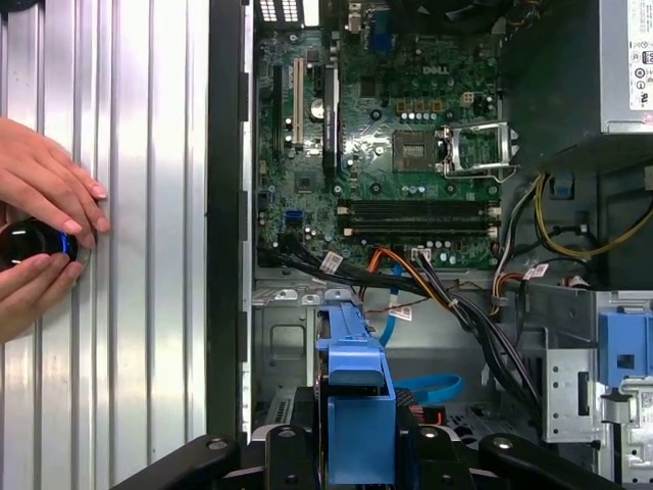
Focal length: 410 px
When pixel (22,414) and pixel (585,420) are compared by camera distance, the farther is pixel (22,414).
From the look of it, pixel (210,287) is 24.9 cm from the camera.
Looking through the camera, pixel (352,257) is about 40.3 cm away.
Weighing pixel (583,400) against pixel (80,35) for camera distance, the nearer is pixel (583,400).
The distance between the lens and pixel (200,388) is 42.2 cm.
